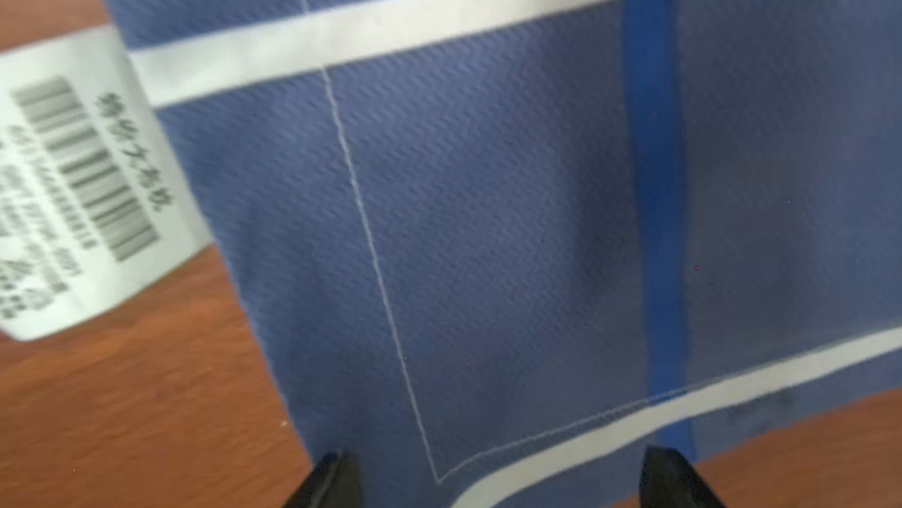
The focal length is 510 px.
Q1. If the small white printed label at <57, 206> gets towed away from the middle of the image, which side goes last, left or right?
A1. Right

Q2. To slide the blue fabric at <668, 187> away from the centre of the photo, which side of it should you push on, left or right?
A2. Left

